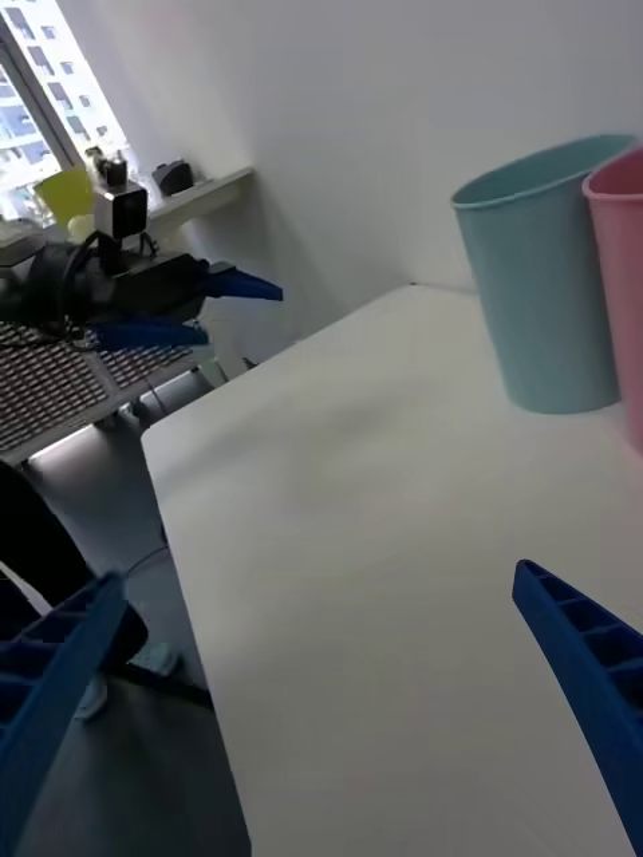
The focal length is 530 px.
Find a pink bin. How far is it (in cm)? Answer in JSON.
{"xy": [615, 197], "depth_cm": 32.2}
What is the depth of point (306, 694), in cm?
37.2
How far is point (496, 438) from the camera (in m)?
0.531
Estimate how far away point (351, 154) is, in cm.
98.8
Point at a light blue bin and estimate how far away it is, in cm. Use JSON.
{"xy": [529, 245], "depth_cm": 43.8}
